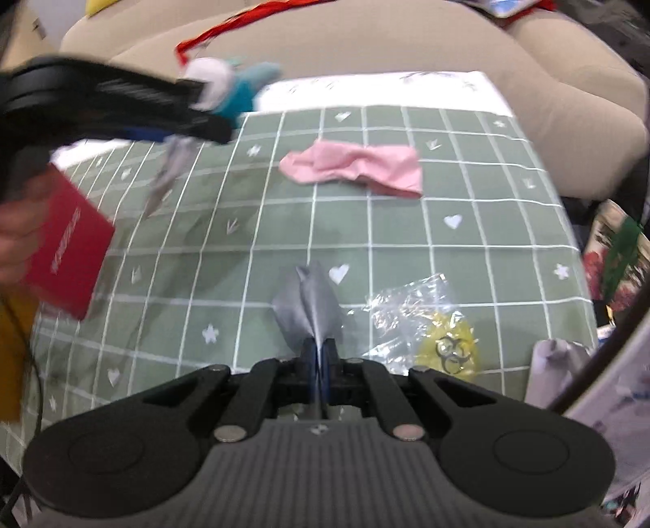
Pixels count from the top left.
The picture puts the pink cloth at column 358, row 168 at a depth of 24.9 cm.
The picture puts the yellow biohazard pouch at column 442, row 337 at a depth of 19.3 cm.
The picture puts the red card at column 65, row 252 at a depth of 21.3 cm.
The picture puts the silver-grey cloth at column 310, row 308 at a depth of 14.0 cm.
The picture puts the spot at pixel column 479, row 148 at a depth of 26.9 cm.
The picture puts the spot at pixel column 290, row 200 at a depth of 26.4 cm.
